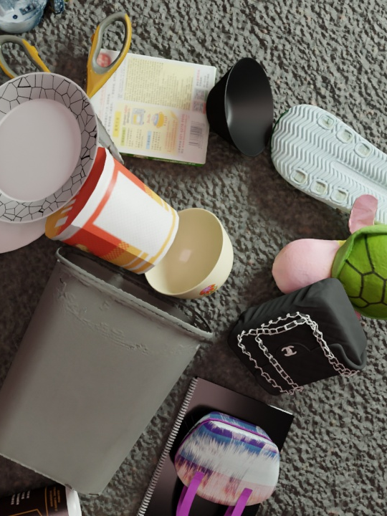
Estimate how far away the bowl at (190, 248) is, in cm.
83.9
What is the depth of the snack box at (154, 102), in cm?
86.1
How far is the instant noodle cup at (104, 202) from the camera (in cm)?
80.1
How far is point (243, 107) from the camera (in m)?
0.828
